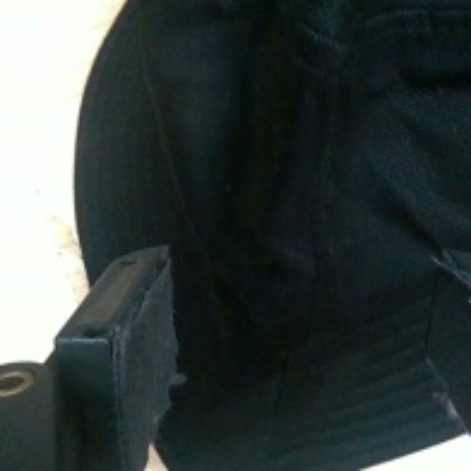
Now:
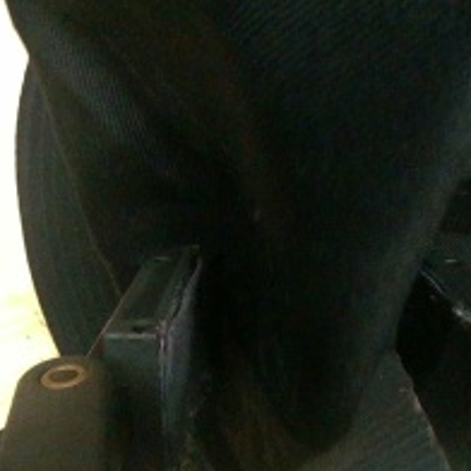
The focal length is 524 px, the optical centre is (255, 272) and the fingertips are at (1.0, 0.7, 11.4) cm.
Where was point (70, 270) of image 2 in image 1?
[107, 206]
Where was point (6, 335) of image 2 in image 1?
[39, 253]
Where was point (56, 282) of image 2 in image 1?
[94, 213]
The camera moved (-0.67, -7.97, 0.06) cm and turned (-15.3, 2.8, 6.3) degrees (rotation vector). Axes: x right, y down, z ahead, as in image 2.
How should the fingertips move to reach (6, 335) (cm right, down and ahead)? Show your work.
In image 1: (39, 253)
Lens distortion: small
Corrected for the turn = (39, 253) rotated by (15.3, -2.8, -6.3) degrees = (-10, 134)
Disparity in y = 134 - 335 = -201 px
Pixels from centre = 134 - 272 = -138 px
Depth = (focal length · move down - pixels from centre · move ahead) / disparity = (524 · (-7.97) - (-138) · 0.06) / (-201) = (-4176.28 - (-8.28)) / (-201) = -4168 / (-201) = 20.7 cm
Right of the camera = (x - centre x) · depth / focal length = (6 - 255) · 20.7 / 524 = -9.8 cm
Down from the camera = (y - centre y) · depth / focal length = (335 - 272) · 20.7 / 524 = 2.5 cm
Offset = (right, down, depth) - fingertips = (-9.8, 2.5, 20.7) - (1.0, 0.7, 11.4) = (-10.8, 1.8, 9.3) cm
Between the fingers? no
